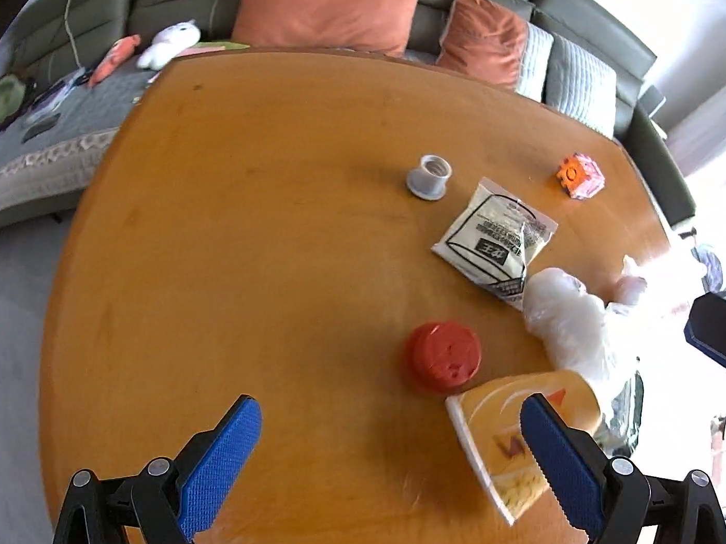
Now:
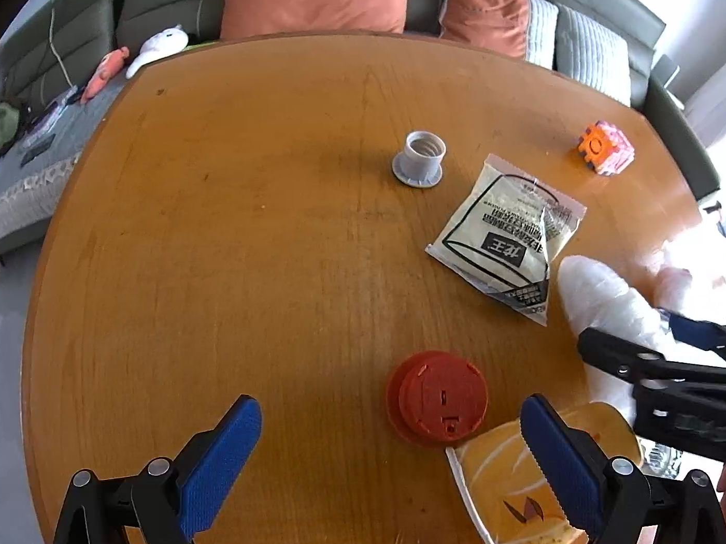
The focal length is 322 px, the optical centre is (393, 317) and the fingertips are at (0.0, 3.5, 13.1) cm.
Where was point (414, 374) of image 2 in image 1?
[427, 334]
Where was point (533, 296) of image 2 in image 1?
[513, 288]
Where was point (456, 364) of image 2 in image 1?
[458, 329]
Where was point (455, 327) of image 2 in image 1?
[453, 306]
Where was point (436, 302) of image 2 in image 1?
[439, 287]
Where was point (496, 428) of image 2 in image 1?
[486, 383]
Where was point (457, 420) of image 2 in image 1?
[459, 369]
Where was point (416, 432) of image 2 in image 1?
[426, 379]
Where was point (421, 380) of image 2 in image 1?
[432, 337]
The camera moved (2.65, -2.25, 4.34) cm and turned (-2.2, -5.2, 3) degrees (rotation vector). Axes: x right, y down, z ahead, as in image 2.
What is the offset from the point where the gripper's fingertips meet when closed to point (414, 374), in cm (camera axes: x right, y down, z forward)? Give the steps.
In image 1: (427, 334)
Lens distortion: small
Without the rotation = (427, 334) rotated by (2.2, 5.2, -3) degrees = (457, 319)
Shift in y = 319 - 374 = -55 px
Pixels from centre = 319 - 317 = 2 px
Depth = (focal length · move down - pixels from centre · move ahead) / shift = (322 · (-2.25) - 2 · 4.34) / (-55) = (-724.5 - 8.68) / (-55) = -733.18 / (-55) = 13.3 cm
Right of the camera = (x - centre x) · depth / focal length = (414 - 393) · 13.3 / 322 = 0.9 cm
Down from the camera = (y - centre y) · depth / focal length = (374 - 317) · 13.3 / 322 = 2.4 cm
Offset = (right, down, depth) - fingertips = (0.9, 2.4, 13.3) - (0.0, 3.5, 13.1) = (0.9, -1.1, 0.2) cm
Between the fingers? maybe
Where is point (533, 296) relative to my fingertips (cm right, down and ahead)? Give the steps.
In image 1: (513, 288)
Lens distortion: small
Without the rotation = (513, 288) rotated by (2.2, 5.2, -3) degrees = (546, 267)
Shift in y = 267 - 296 = -29 px
Pixels from centre = 267 - 317 = -50 px
Depth = (focal length · move down - pixels from centre · move ahead) / shift = (322 · (-2.25) - (-50) · 4.34) / (-29) = (-724.5 - (-217)) / (-29) = -507.5 / (-29) = 17.5 cm
Right of the camera ≈ 8.2 cm
Down from the camera ≈ -1.2 cm
Offset = (right, down, depth) - fingertips = (8.2, -1.2, 17.5) - (0.0, 3.5, 13.1) = (8.2, -4.7, 4.4) cm
Between the fingers? no
